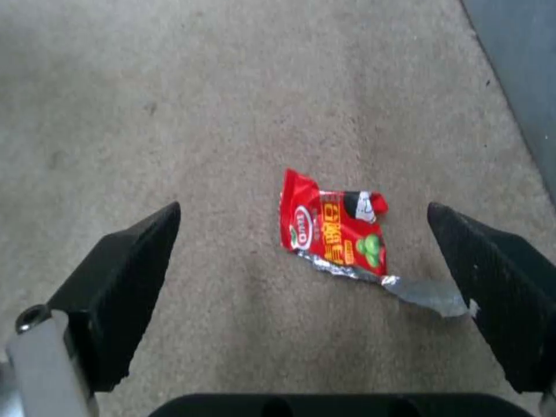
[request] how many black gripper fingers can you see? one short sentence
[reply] Two black gripper fingers are visible.
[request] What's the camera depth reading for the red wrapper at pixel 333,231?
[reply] Depth: 16.8 cm.
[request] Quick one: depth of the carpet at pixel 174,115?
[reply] Approximately 21.2 cm.
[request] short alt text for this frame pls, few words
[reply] Torn red snack wrapper between gripper fingers
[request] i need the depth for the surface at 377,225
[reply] Roughly 16.5 cm from the viewpoint.
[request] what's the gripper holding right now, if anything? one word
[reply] Nothing
